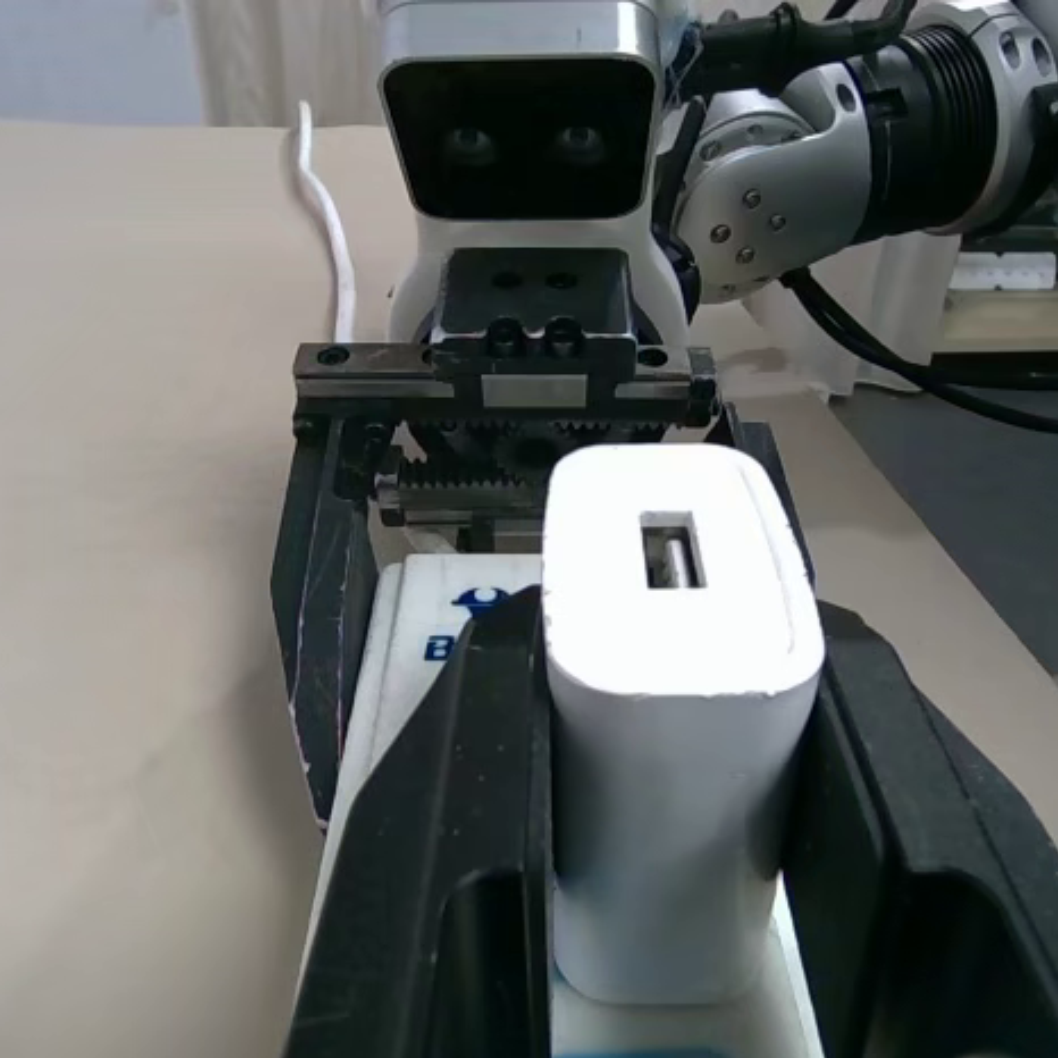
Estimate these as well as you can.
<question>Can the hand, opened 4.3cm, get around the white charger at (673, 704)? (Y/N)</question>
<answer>Y</answer>
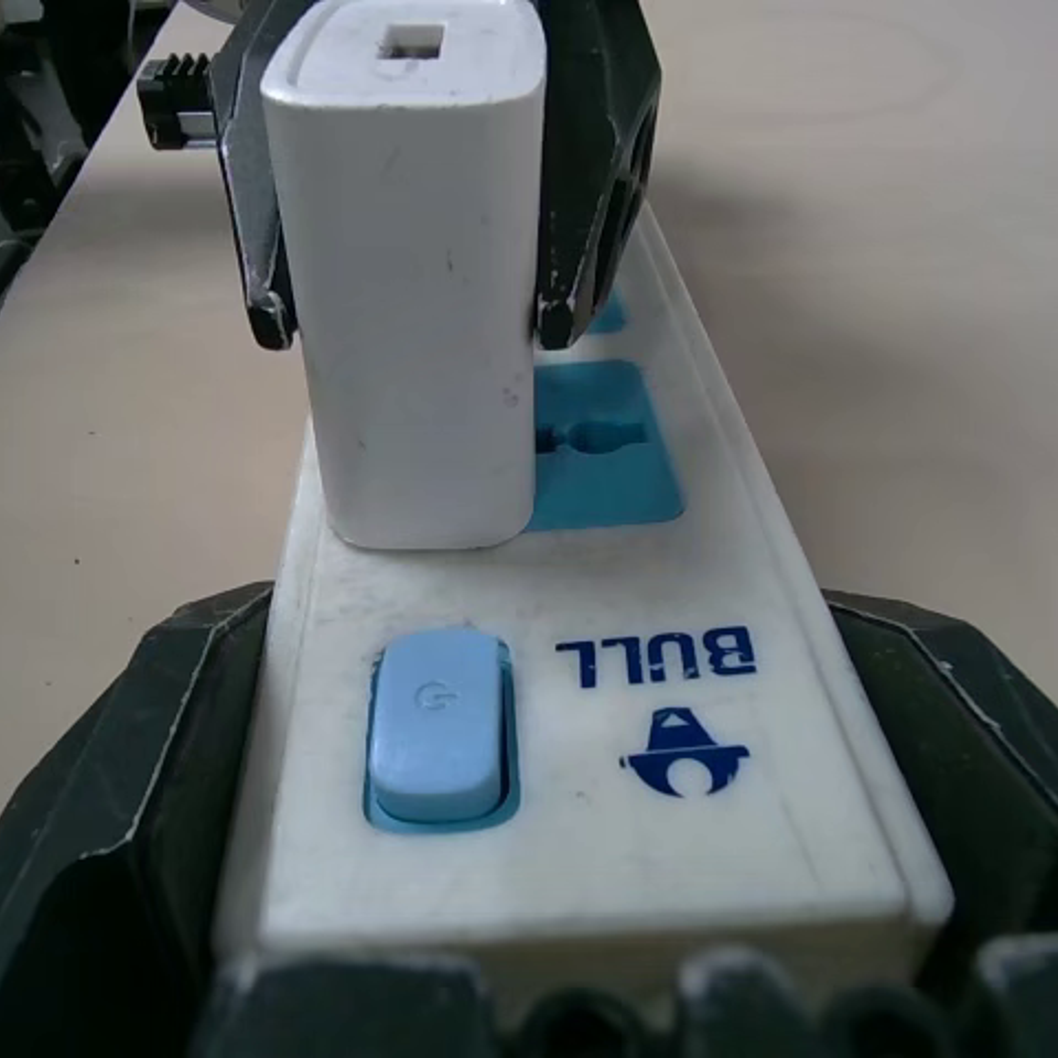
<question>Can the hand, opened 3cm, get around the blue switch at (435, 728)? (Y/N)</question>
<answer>Y</answer>
